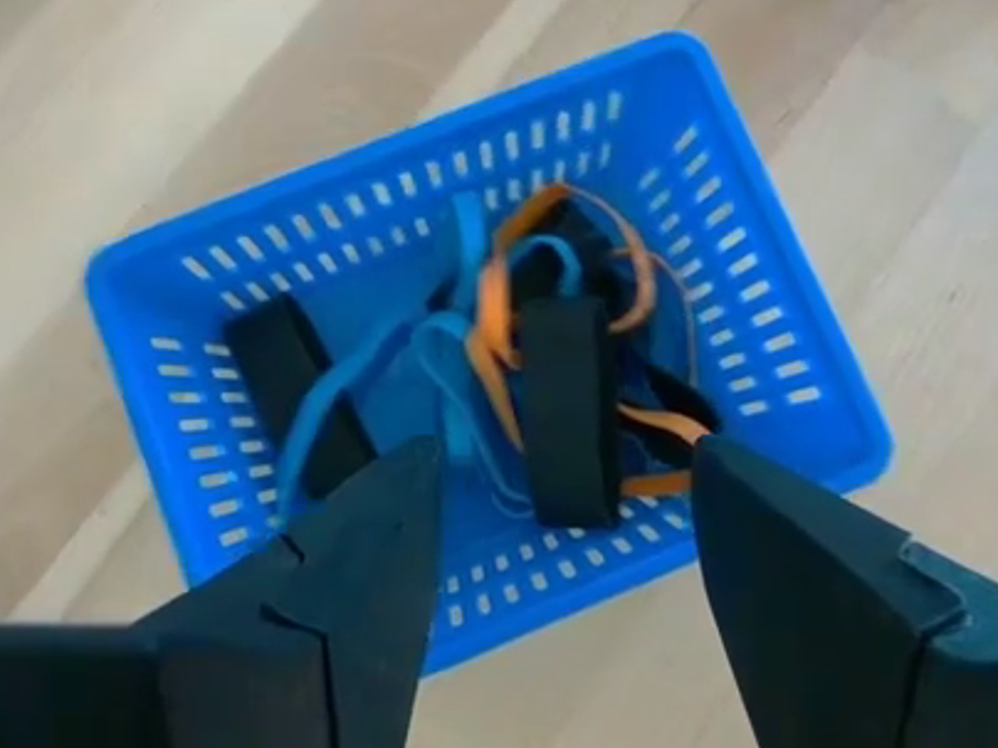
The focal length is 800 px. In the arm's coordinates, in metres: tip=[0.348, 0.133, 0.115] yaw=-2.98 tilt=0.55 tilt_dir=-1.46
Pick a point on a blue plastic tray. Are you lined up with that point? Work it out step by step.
Blue plastic tray: pixel (623, 127)
Spot straight below the gripper: (523, 482)
Gap right in the picture ≈ 0.027 m
Gap up in the picture ≈ 0.094 m
Picture right, in the arm's axes = (cos(yaw), sin(yaw)) = (cos(-2.98), sin(-2.98)) = (-0.987, -0.161)
Picture up, in the arm's axes = (-sin(yaw), cos(yaw)) = (0.161, -0.987)
Move = gap right * picture right + gap up * picture up = 0.027 * (-0.987, -0.161) + 0.094 * (0.161, -0.987) = (-0.012, -0.097) m
New position = tip + move = (0.348, 0.133) + (-0.012, -0.097) = (0.336, 0.036) m
Distance to move = sqrt((-0.012)^2 + (-0.097)^2) = 0.098 m
Lined up (within 0.02 m)? 0.098 >= 0.02, so no
